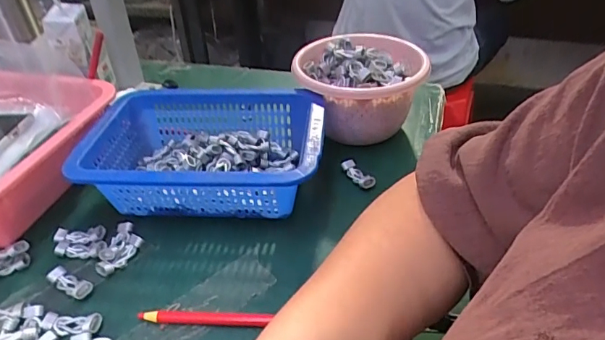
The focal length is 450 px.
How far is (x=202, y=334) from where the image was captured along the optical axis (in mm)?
339

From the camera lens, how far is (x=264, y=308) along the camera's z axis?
352 mm

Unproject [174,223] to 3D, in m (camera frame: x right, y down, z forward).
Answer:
(-0.120, 0.050, 0.427)

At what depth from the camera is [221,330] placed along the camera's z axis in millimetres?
341

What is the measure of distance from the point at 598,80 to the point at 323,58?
0.297m

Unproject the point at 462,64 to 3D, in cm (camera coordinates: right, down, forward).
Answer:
(41.9, -27.8, 119.0)

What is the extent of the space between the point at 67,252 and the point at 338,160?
27.3 centimetres

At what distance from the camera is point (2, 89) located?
0.503 meters

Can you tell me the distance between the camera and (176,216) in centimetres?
42.8

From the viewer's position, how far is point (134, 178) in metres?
0.376

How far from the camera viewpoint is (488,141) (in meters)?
0.287

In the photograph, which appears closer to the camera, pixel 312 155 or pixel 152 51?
pixel 312 155

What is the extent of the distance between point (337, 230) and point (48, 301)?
9.90 inches

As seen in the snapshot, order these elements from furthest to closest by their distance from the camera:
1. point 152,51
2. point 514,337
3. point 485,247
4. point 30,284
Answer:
point 152,51
point 30,284
point 485,247
point 514,337

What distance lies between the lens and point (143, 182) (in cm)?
37.4

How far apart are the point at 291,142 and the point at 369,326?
260 millimetres

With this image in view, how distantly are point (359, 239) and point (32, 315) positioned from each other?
25.8cm

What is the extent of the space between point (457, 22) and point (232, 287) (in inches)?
36.53

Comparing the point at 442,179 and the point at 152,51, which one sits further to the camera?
the point at 152,51

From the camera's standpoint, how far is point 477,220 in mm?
284

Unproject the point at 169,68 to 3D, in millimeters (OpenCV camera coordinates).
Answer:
(-194, -148, 660)

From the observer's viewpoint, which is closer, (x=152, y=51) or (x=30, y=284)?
(x=30, y=284)

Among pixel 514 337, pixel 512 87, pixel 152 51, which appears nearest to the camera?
pixel 514 337
